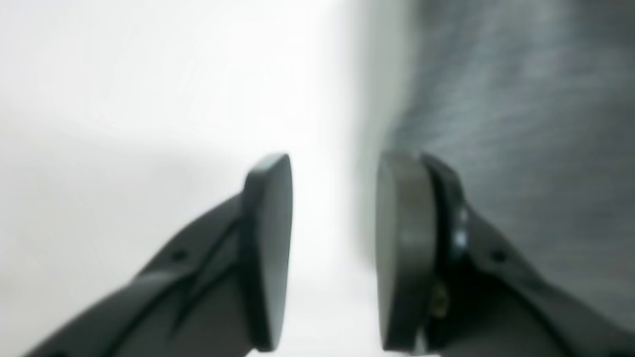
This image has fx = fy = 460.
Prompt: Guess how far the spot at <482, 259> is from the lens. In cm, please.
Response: around 7.9 cm

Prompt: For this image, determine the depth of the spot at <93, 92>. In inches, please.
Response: around 10.3 in

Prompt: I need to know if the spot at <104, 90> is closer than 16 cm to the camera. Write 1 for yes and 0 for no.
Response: 0

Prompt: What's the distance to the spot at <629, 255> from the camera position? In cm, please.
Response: around 19.8 cm

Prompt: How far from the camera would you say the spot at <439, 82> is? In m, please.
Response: around 0.214 m

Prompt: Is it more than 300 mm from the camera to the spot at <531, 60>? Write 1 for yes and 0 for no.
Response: 0

